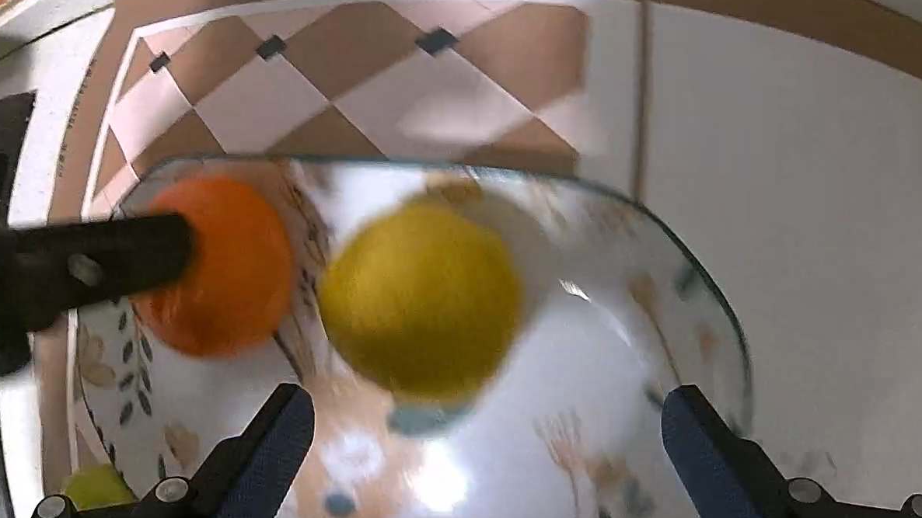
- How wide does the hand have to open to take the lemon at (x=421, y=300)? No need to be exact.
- 0.05 metres
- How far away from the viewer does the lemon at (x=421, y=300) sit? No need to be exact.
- 0.11 metres
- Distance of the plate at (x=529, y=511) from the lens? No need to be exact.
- 0.15 metres
